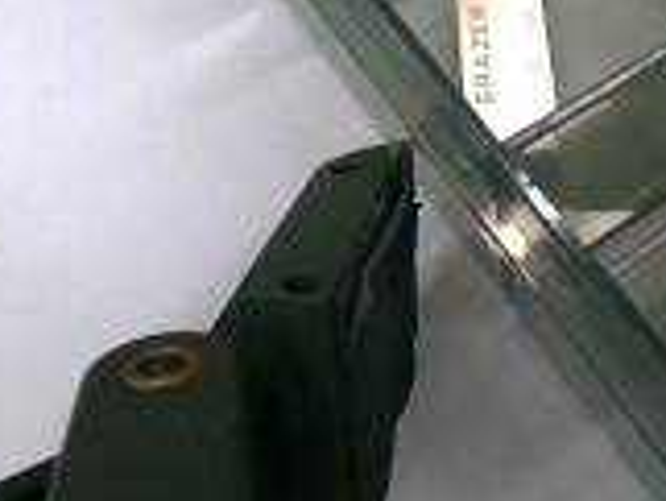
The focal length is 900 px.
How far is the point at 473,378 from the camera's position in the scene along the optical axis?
106mm

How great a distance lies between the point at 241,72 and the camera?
0.131 metres

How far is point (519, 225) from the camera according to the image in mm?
73

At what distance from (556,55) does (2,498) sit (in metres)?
0.087

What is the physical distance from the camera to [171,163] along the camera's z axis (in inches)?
4.99

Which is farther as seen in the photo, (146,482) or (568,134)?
(568,134)

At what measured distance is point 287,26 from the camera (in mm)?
132

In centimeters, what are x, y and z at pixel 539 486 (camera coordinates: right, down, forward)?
(2.3, 2.7, 10.0)

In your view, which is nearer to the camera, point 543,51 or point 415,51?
point 415,51

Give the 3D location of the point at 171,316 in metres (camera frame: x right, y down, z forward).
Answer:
(-0.019, 0.008, 0.118)

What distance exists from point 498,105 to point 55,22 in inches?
2.63

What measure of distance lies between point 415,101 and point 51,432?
0.062 meters

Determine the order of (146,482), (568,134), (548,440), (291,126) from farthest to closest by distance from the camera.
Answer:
(291,126)
(548,440)
(568,134)
(146,482)

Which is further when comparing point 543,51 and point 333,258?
point 543,51

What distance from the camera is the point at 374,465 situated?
76mm

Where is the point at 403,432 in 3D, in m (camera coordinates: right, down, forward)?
(0.008, 0.021, 0.106)

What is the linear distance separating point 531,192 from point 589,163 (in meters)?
0.018

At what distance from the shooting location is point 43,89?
135mm

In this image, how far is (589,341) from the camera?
0.229 ft

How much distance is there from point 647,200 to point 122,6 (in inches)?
3.21

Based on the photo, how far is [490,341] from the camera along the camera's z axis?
108mm

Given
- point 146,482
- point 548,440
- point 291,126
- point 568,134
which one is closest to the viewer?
point 146,482
